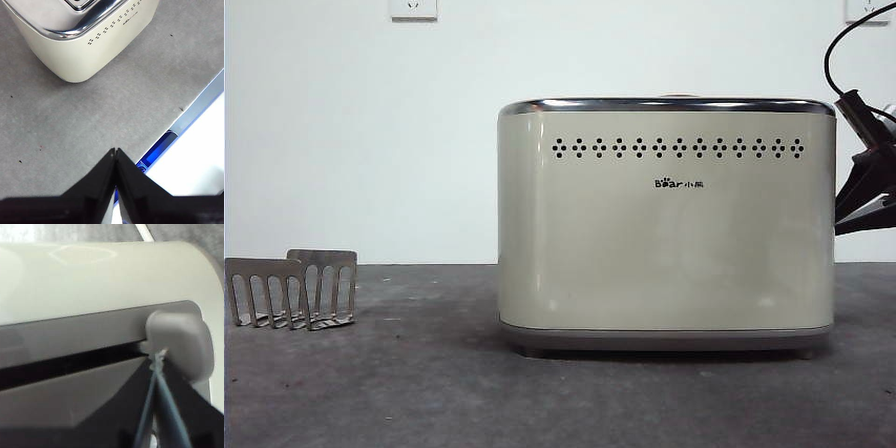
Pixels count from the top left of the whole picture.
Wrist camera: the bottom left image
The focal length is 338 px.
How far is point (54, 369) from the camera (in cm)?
13.0
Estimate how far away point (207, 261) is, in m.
0.19
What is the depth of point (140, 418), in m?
0.09
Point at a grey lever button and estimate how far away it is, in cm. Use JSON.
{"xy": [177, 341], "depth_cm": 14.0}
